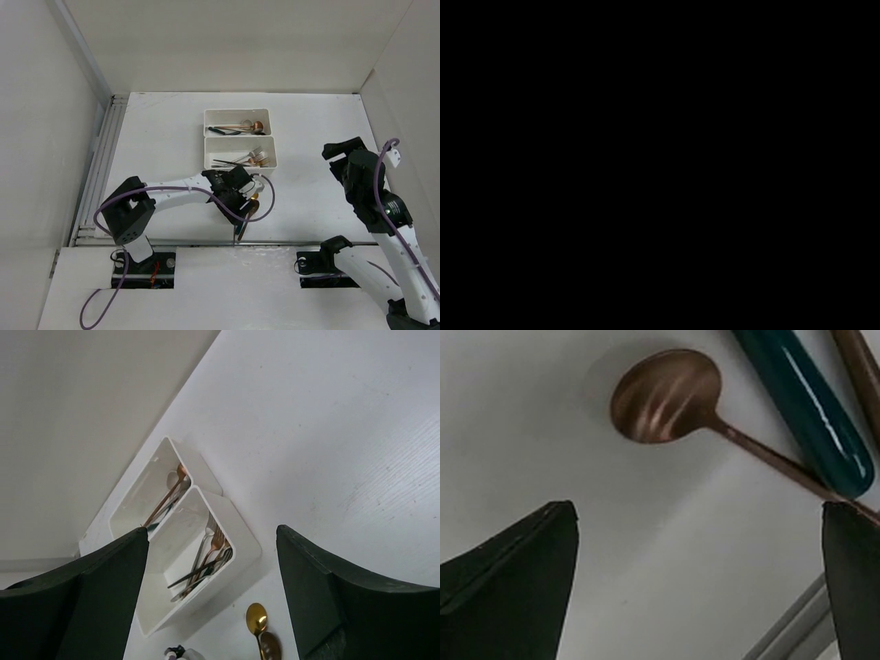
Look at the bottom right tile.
<question>Which of the small copper spoon at pixel x=663, y=396 or the surface at x=516, y=507 is the shorter distance from the camera?</question>
<answer>The small copper spoon at pixel x=663, y=396.</answer>
<question>Where along the depth axis is the surface at x=656, y=542, counting from the camera?</question>
<answer>7.5 inches.</answer>
<question>Which is farther away in this picture, the surface at x=601, y=542 or the surface at x=733, y=355?</question>
<answer>The surface at x=601, y=542.</answer>
<question>If I'm looking through this camera, how far away is the surface at x=703, y=348?</question>
<answer>6.2 inches.</answer>
<question>Less than 9 inches between the lens and the surface at x=660, y=340? (Y/N)</question>
<answer>Y.</answer>
<question>How far is the small copper spoon at pixel x=663, y=396 away from the surface at x=656, y=542?</question>
<answer>2.1 inches.</answer>
